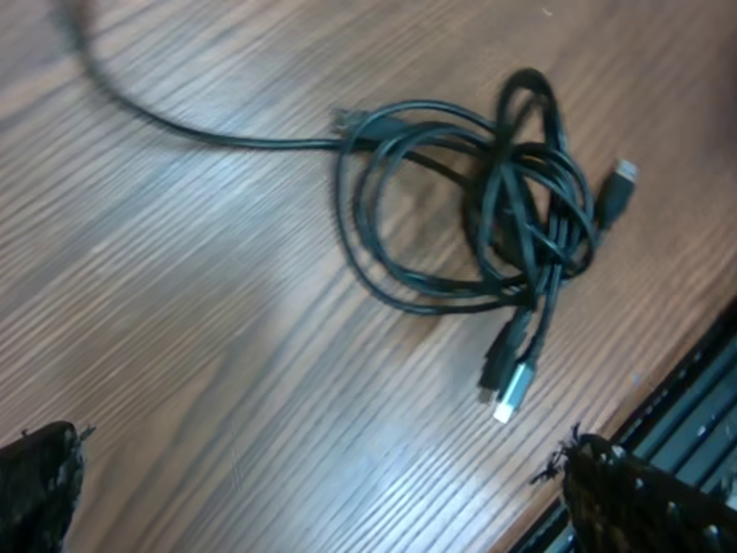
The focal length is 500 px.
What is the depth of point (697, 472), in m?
0.30
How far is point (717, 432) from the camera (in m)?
0.31
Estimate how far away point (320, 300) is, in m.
0.27
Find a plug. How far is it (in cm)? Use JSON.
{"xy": [621, 183], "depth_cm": 29.9}
